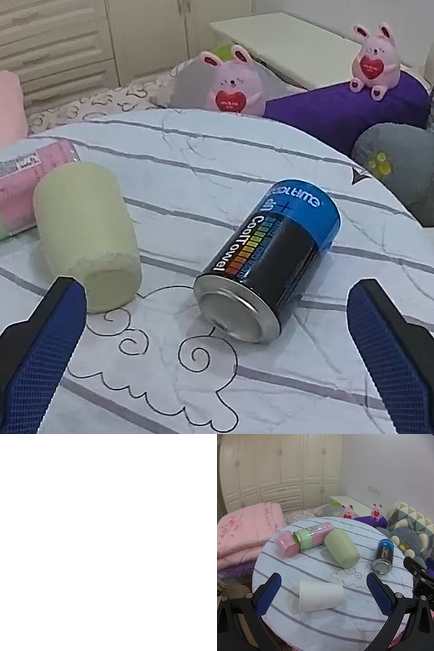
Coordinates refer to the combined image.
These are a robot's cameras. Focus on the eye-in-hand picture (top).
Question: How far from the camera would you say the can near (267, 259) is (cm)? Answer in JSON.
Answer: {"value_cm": 24.7}

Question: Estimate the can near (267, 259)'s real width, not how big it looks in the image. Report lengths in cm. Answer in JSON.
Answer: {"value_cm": 5.6}

